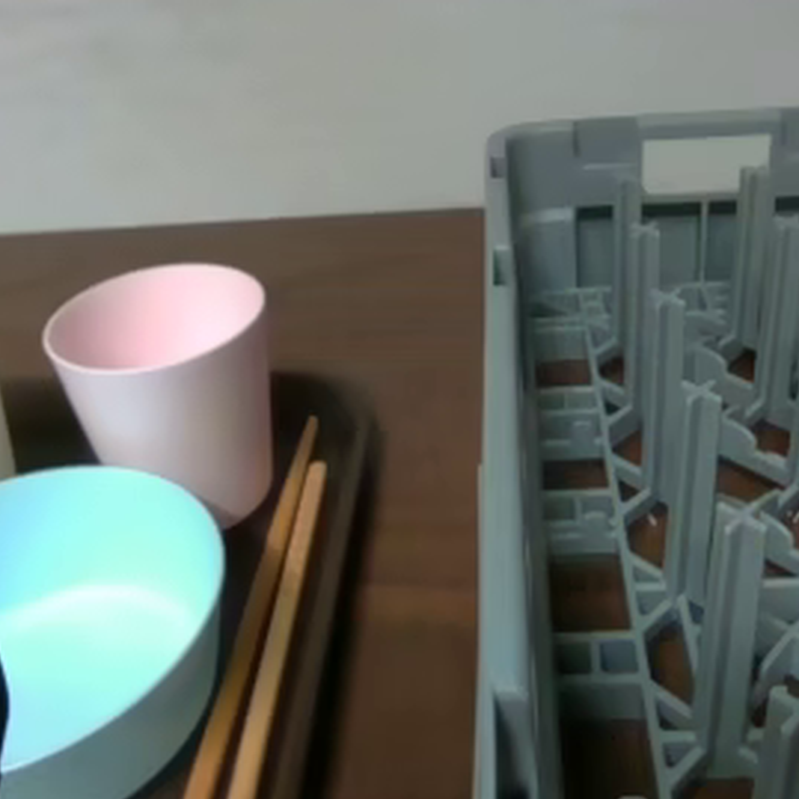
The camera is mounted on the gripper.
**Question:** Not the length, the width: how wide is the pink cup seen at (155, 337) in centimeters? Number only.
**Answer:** 6.7

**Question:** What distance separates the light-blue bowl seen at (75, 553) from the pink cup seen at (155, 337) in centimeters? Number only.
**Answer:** 8.8

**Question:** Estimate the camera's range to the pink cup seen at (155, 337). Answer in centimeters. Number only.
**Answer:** 37.6

